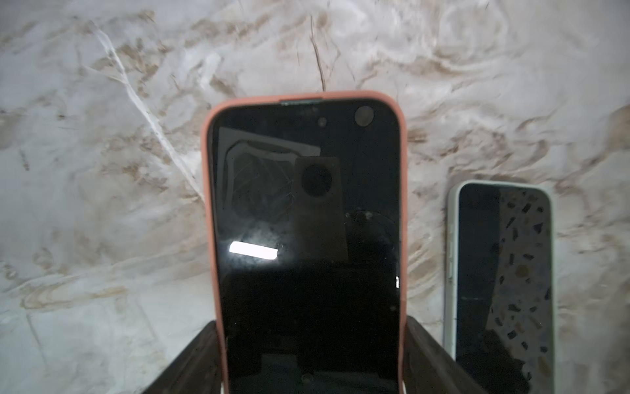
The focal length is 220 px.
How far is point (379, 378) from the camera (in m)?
0.08
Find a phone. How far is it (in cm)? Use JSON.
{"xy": [305, 158], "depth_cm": 7.7}
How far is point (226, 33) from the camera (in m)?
0.18
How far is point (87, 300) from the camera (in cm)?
16.0
